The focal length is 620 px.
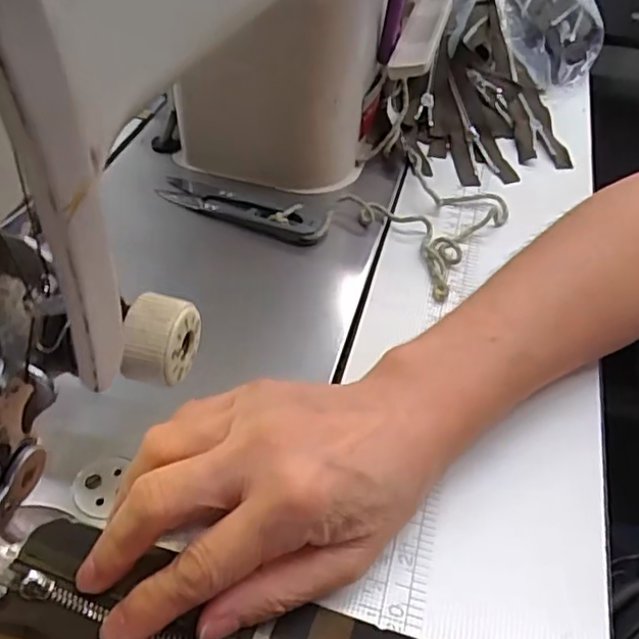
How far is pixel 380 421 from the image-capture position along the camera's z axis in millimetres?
226

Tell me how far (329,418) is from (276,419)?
21 mm

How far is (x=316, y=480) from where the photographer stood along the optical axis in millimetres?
197

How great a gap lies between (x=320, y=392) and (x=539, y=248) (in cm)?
13.5

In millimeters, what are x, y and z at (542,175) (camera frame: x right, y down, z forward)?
(149, -96, 417)

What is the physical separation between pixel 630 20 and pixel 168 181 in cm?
239.7

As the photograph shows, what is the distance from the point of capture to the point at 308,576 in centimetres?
20.6

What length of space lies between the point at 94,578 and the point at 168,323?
0.409 ft

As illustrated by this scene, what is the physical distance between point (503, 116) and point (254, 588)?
38.4 centimetres

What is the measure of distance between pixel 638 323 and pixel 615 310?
2.0 cm

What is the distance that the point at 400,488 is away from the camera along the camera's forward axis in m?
0.217

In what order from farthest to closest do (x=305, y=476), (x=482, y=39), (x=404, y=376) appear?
(x=482, y=39)
(x=404, y=376)
(x=305, y=476)

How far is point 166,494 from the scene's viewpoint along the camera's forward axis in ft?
0.640

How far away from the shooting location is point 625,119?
1334 millimetres

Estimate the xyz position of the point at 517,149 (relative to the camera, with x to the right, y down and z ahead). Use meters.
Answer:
(0.138, -0.119, 0.436)

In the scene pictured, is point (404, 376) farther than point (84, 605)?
Yes

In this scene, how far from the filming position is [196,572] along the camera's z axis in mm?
194

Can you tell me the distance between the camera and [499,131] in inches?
17.62

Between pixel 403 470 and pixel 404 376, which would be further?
pixel 404 376

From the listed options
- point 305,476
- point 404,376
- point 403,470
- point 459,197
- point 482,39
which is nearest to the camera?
point 305,476

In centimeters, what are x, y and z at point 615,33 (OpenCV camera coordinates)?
(106.0, -102.7, 224.8)

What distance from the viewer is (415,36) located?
0.387 m

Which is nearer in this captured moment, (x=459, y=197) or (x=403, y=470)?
(x=403, y=470)
